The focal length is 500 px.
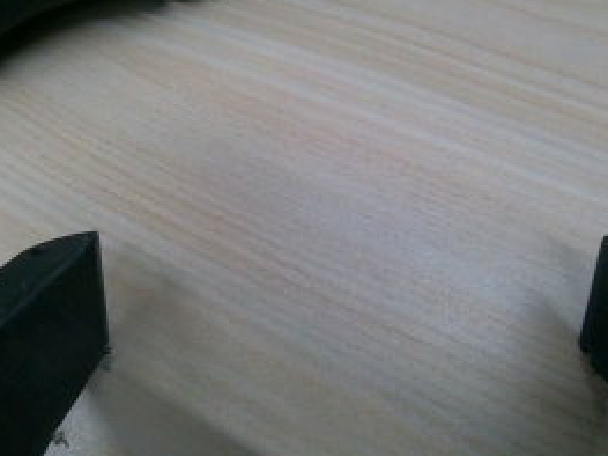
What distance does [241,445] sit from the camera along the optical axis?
9.2cm

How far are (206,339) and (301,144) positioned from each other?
5.0 cm

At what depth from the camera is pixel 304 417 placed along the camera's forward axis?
94mm

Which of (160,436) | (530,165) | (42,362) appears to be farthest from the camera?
(530,165)

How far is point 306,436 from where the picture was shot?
0.304 ft

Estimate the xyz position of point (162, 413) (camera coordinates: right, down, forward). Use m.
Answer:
(-0.026, 0.034, 0.094)

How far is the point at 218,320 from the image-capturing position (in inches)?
3.99

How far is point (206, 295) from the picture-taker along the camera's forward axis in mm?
104

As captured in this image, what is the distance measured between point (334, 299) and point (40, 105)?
0.09 m

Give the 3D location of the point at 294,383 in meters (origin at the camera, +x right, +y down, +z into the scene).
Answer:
(-0.002, 0.029, 0.097)

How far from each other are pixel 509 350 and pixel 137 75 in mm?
108

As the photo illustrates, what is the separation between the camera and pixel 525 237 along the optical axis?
4.30 inches

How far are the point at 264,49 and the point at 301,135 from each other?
29 millimetres

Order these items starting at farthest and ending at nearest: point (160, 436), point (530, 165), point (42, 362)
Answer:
point (530, 165)
point (160, 436)
point (42, 362)

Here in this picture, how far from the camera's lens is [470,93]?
0.412 feet

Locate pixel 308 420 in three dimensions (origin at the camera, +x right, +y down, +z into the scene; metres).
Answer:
(0.001, 0.035, 0.094)

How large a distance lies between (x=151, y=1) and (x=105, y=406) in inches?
4.22

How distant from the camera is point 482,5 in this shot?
138 millimetres

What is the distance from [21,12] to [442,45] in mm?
104

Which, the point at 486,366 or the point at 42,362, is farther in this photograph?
the point at 486,366

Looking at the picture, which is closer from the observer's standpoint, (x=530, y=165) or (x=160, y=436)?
(x=160, y=436)

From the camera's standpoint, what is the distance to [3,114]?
4.81 inches

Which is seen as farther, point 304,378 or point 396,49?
point 396,49
